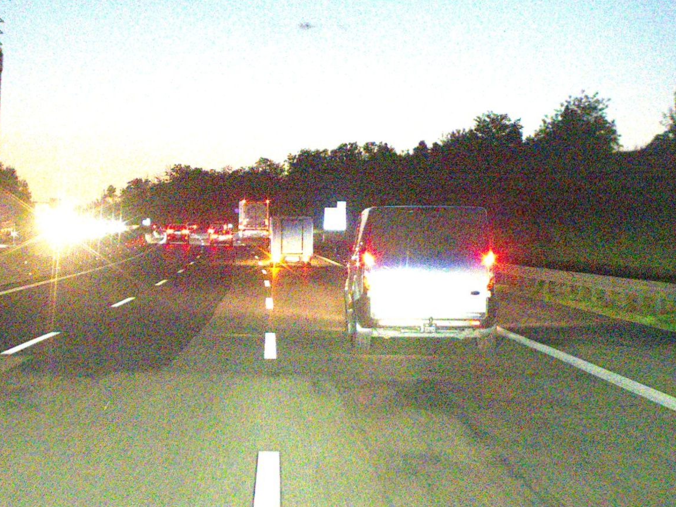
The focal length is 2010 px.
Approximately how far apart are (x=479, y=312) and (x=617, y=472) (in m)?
11.9

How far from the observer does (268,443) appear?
1516cm

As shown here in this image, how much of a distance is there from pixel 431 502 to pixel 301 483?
3.64ft

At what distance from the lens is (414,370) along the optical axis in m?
23.5

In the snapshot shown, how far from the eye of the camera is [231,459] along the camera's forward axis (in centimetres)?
1411

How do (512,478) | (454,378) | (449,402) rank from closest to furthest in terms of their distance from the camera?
(512,478)
(449,402)
(454,378)

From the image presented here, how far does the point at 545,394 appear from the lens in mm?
19990

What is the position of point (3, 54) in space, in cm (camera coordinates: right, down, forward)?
(-1123, -663, 6717)

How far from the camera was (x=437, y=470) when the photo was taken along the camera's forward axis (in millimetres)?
13554

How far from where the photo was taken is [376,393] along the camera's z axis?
19903mm

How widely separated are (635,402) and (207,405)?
417 cm

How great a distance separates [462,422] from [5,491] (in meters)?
5.85

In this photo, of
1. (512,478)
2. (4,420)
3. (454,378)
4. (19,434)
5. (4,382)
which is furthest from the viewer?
(454,378)

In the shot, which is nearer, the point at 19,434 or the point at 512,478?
the point at 512,478

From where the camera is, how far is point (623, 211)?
73.4 metres

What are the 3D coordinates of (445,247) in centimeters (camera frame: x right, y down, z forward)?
(136, -7, 2535)

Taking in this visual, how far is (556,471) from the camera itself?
13.5 meters

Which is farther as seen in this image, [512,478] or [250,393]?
[250,393]

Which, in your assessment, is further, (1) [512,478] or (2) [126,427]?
(2) [126,427]

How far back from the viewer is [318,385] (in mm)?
20718

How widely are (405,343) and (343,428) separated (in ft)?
41.3

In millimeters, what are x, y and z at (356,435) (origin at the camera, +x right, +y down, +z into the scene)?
(149, 1435, 15871)

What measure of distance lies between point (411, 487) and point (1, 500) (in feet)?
8.51
